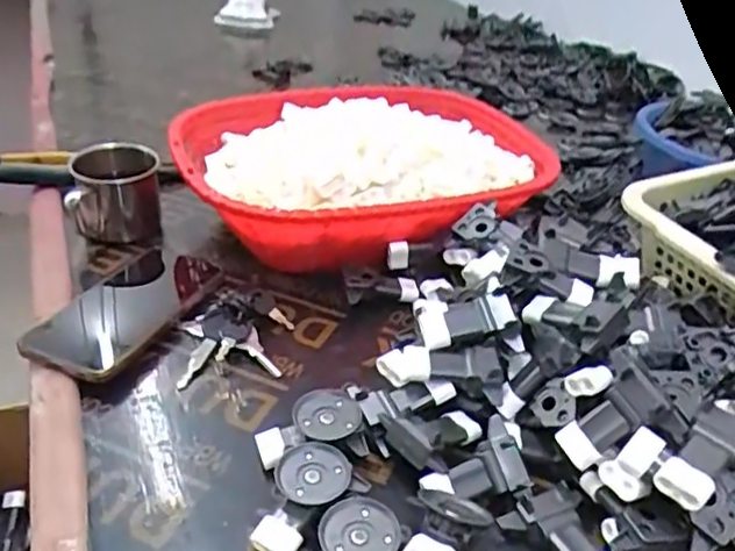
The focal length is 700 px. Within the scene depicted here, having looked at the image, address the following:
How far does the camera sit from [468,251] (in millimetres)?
572

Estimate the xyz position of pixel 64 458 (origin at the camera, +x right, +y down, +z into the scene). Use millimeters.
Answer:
(-185, 112, 424)

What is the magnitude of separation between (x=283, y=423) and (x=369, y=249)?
0.20 metres

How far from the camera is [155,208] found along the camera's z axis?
2.182ft

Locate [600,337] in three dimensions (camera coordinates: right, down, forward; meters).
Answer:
(0.149, 0.040, 0.444)

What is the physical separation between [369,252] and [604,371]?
0.25 meters

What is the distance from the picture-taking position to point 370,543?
1.226ft

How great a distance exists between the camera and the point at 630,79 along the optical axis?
1.07 m

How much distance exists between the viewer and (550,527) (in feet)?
1.32

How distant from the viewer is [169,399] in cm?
48.0

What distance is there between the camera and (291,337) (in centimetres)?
55.3

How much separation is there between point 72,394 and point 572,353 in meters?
0.33

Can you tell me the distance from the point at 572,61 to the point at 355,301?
31.73 inches

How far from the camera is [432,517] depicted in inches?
15.04

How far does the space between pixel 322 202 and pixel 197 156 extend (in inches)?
7.80

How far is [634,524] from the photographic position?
37.7cm

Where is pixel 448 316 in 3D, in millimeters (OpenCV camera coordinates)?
(56, 29, 481)

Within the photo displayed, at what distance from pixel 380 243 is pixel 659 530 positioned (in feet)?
1.03

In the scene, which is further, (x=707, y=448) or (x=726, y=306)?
(x=726, y=306)

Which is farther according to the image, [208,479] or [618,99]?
[618,99]

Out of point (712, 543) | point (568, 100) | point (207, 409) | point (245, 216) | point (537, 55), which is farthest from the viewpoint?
point (537, 55)

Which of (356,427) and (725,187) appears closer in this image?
(356,427)

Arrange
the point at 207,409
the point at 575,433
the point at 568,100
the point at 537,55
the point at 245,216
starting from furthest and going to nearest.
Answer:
the point at 537,55
the point at 568,100
the point at 245,216
the point at 207,409
the point at 575,433
